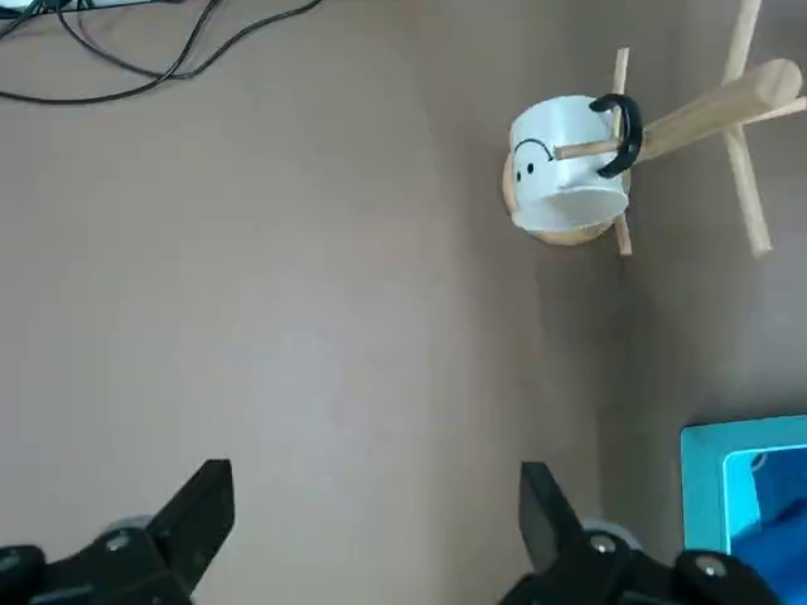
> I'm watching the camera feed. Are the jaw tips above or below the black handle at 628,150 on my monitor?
below
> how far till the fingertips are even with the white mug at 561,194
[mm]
245 millimetres
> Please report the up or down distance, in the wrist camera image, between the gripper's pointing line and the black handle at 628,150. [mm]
up 141 millimetres
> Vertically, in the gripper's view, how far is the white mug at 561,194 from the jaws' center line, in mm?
up 111 millimetres
